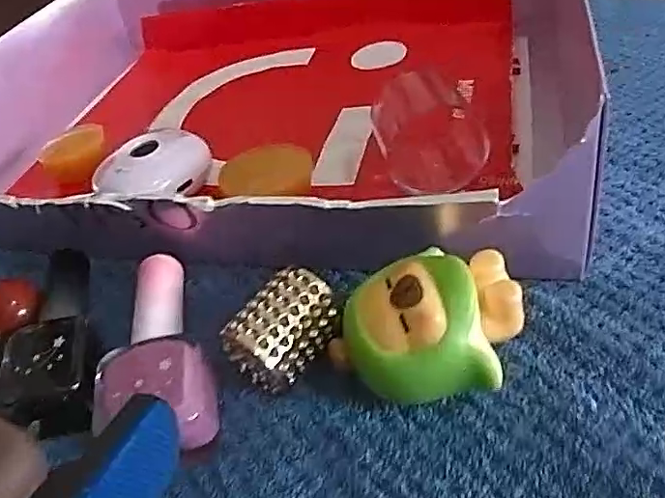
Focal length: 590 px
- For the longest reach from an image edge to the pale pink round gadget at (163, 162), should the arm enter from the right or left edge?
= right
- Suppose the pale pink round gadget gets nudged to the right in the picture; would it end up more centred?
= yes
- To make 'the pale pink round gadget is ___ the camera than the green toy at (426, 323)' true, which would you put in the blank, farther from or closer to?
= farther from
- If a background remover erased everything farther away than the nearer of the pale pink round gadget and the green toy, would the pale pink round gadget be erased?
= yes
